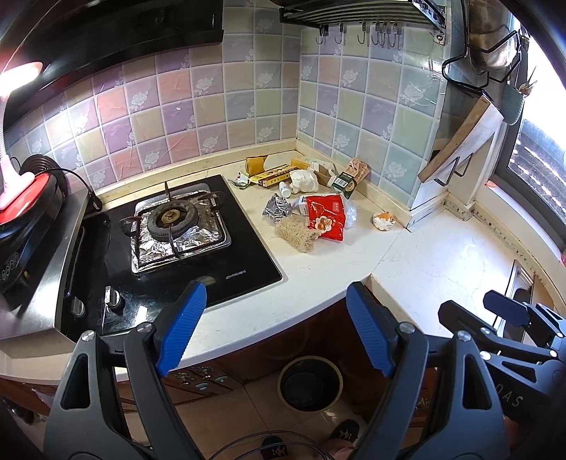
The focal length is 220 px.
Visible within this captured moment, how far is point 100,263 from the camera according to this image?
375 millimetres

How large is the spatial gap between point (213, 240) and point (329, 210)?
249 millimetres

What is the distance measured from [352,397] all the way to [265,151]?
3.343 ft

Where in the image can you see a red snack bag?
(326, 216)

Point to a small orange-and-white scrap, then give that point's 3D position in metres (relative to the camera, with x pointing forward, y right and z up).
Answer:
[383, 221], at (0.479, 0.252, 0.007)

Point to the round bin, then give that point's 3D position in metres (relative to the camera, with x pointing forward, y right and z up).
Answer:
[310,384], at (0.755, 0.144, -0.690)

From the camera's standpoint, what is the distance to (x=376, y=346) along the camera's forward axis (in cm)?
7.3

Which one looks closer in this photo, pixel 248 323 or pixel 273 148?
pixel 248 323

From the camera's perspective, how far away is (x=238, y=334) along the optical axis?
0.30 m

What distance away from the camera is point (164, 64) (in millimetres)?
440

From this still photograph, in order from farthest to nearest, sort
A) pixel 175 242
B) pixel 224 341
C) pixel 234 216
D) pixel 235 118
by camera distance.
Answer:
pixel 235 118
pixel 234 216
pixel 175 242
pixel 224 341

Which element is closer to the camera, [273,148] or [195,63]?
[195,63]

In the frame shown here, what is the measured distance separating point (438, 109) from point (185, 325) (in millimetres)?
522

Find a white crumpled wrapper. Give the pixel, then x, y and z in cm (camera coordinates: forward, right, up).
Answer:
(303,180), at (56.9, 6.9, 11.6)

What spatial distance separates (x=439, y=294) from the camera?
341mm

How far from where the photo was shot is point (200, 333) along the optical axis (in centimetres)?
29.8

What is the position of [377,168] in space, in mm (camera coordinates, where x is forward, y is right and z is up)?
(525, 267, 149)

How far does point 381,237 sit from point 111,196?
31.56 inches

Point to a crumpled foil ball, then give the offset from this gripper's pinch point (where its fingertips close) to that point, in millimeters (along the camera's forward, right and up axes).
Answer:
(277, 209), offset (344, 0, 68)

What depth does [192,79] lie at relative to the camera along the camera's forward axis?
512 millimetres

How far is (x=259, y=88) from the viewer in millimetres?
628

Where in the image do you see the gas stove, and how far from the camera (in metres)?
(173, 226), 0.420 metres

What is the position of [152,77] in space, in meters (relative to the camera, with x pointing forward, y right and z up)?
(0.447, -0.361, 0.424)
